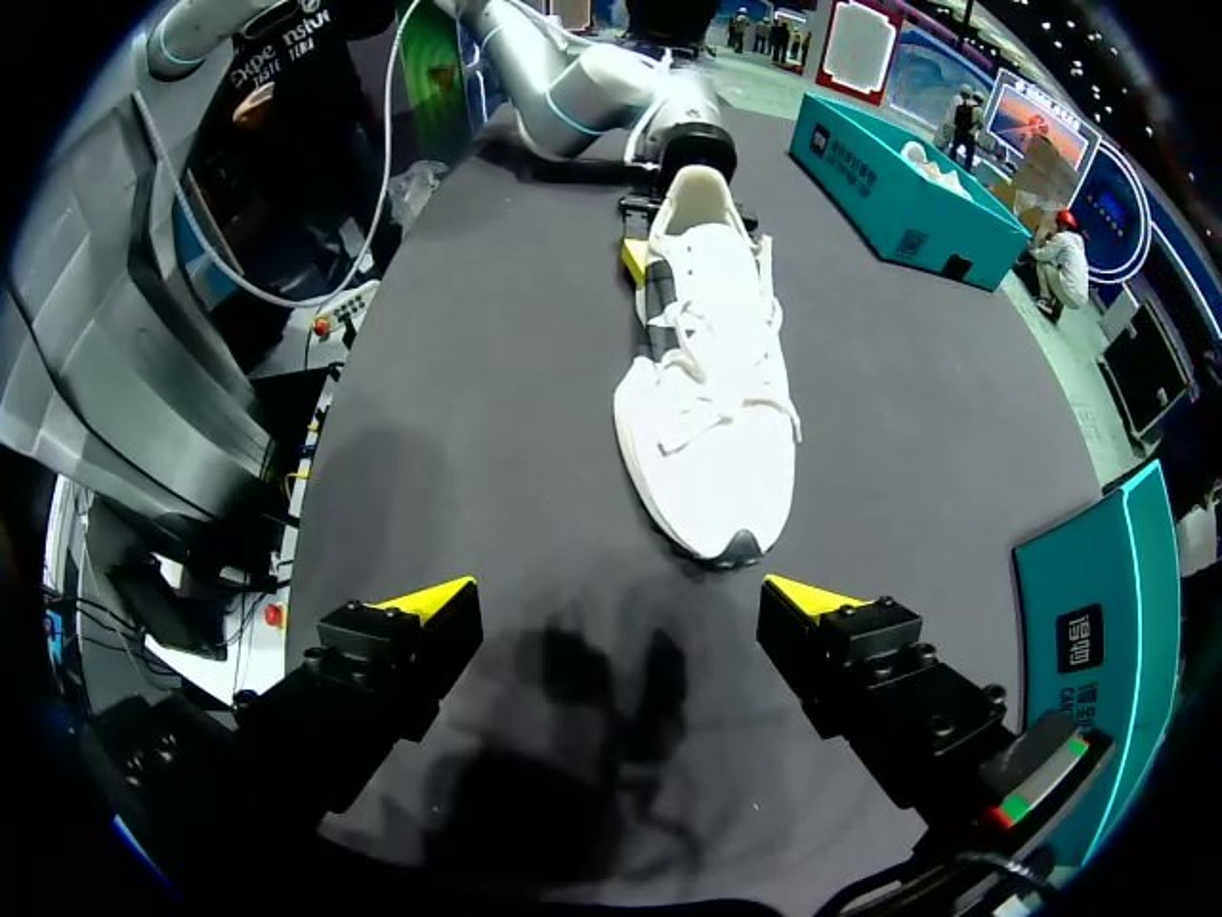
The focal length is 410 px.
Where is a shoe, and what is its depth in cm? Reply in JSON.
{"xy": [707, 415], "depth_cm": 21.6}
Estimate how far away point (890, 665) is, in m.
0.058
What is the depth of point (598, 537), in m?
0.245
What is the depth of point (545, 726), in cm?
18.7
